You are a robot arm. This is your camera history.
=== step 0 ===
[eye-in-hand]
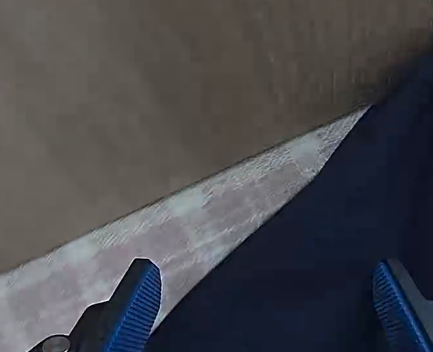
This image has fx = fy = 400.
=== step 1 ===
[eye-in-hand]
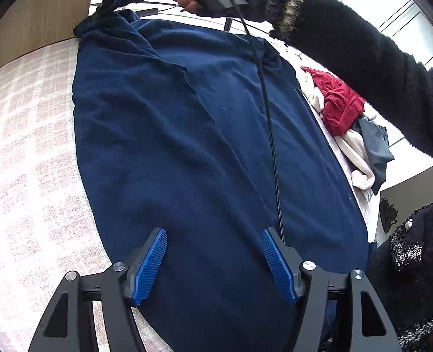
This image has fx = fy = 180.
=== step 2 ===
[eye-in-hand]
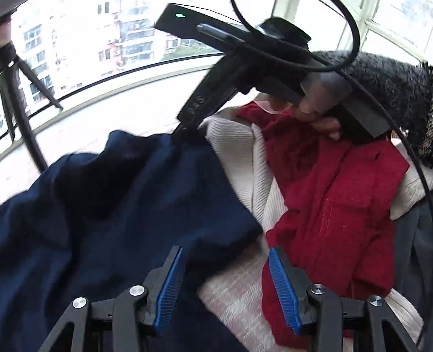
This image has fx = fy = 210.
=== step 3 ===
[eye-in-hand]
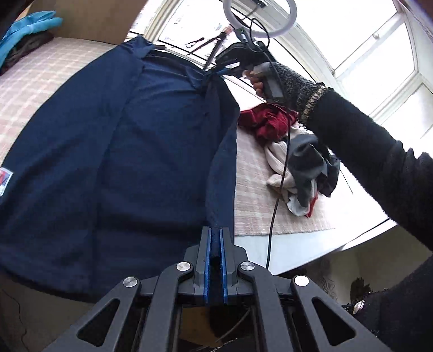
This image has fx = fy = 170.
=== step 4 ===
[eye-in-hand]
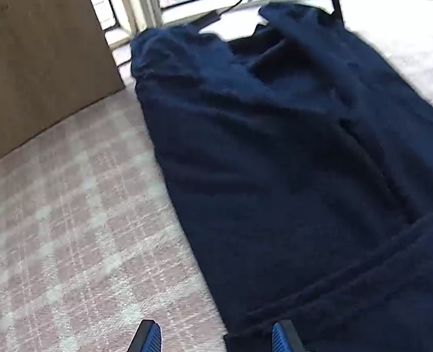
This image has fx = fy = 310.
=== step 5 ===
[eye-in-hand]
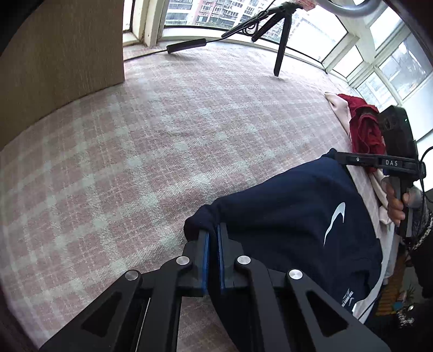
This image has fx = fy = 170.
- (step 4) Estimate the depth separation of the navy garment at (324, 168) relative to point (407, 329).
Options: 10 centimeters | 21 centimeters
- 10 centimeters
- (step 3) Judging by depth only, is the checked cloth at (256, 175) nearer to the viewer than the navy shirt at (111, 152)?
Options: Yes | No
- No
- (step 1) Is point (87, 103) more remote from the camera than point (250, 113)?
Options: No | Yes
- No
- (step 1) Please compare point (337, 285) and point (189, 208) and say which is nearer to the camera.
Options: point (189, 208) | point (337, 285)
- point (337, 285)
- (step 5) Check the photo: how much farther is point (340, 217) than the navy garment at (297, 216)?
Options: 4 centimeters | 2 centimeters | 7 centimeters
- 4 centimeters
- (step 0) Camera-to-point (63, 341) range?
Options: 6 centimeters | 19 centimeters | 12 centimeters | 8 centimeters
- 8 centimeters
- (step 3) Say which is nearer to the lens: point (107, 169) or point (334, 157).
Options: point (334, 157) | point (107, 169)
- point (107, 169)
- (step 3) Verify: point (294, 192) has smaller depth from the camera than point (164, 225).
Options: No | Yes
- No
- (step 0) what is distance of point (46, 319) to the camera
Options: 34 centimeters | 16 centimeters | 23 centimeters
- 16 centimeters
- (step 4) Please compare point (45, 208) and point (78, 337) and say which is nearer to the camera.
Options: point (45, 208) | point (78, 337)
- point (78, 337)
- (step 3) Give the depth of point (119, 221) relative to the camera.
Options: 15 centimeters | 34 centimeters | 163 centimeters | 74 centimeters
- 15 centimeters
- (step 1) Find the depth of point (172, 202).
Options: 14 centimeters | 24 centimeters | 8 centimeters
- 14 centimeters
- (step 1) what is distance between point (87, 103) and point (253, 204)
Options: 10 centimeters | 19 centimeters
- 19 centimeters
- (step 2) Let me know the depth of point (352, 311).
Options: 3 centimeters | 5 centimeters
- 5 centimeters
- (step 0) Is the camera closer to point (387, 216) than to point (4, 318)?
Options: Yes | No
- Yes
